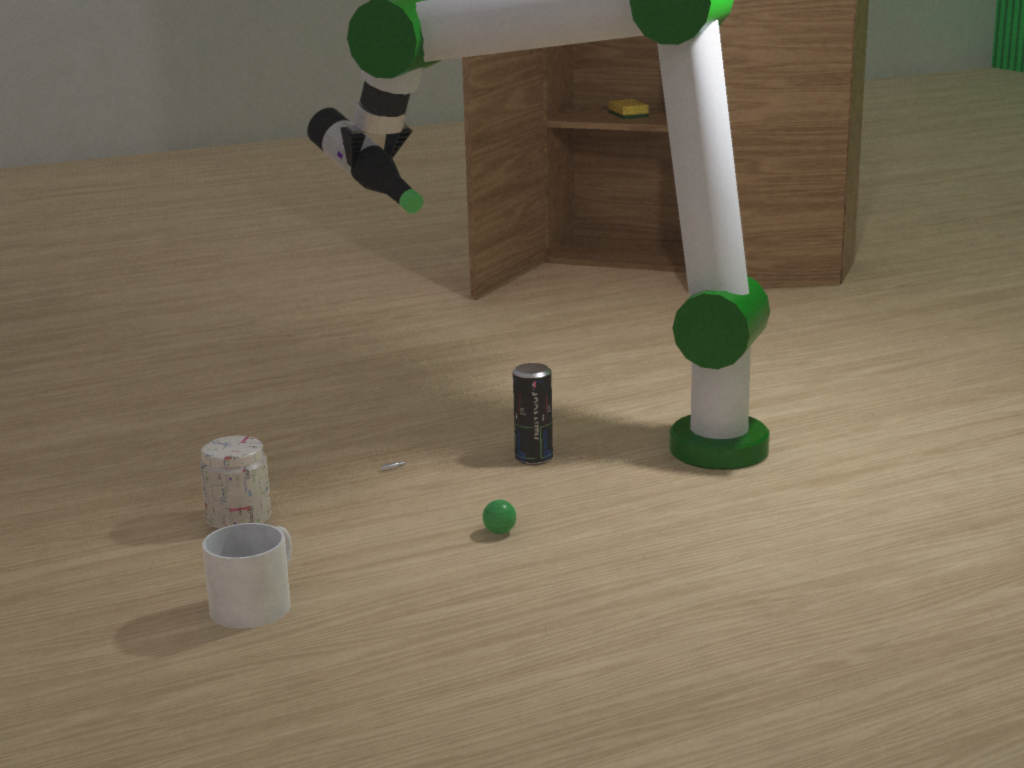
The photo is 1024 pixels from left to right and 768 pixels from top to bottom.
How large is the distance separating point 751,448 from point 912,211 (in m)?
1.580

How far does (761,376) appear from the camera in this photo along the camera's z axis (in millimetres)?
2343

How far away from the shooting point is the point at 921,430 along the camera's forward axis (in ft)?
6.923

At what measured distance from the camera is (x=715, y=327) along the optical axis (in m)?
1.936

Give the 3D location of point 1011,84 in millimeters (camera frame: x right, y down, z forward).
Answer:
(1738, -1042, 5102)

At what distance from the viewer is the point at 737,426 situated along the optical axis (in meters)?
2.006

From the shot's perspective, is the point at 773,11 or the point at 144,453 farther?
the point at 773,11

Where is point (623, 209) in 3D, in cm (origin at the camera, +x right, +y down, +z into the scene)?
(23.7, -37.0, 311.1)

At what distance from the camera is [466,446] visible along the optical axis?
6.878 feet

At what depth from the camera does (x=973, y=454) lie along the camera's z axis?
2022 millimetres

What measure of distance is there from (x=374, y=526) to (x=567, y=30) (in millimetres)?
685

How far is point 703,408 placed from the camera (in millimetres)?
2002

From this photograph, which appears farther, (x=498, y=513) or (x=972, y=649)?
(x=498, y=513)

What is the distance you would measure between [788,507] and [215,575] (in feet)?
2.403

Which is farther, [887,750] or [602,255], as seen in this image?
[602,255]

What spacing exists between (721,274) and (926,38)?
379.2cm

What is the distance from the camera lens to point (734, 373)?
197.6 centimetres
